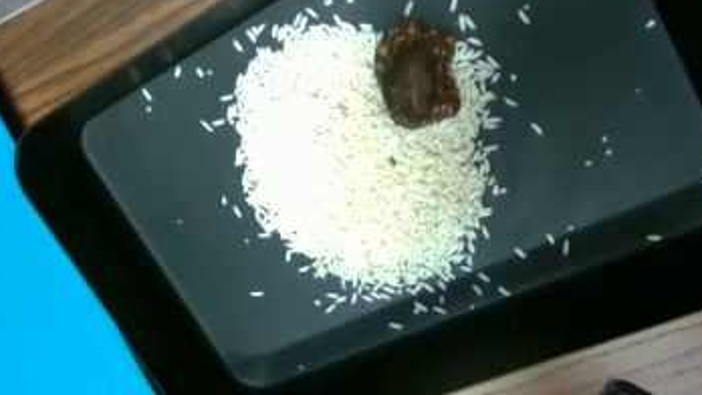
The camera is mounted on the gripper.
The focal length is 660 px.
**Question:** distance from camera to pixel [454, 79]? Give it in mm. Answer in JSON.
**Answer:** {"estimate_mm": 269}

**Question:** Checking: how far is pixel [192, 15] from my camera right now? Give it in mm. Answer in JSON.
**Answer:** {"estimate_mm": 279}

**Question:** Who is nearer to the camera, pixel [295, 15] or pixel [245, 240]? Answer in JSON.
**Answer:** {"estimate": "pixel [295, 15]"}

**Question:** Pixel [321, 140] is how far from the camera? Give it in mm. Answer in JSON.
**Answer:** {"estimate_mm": 288}

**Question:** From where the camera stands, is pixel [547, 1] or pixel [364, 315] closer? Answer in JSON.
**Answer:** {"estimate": "pixel [547, 1]"}

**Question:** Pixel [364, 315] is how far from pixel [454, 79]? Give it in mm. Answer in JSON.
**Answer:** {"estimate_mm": 122}

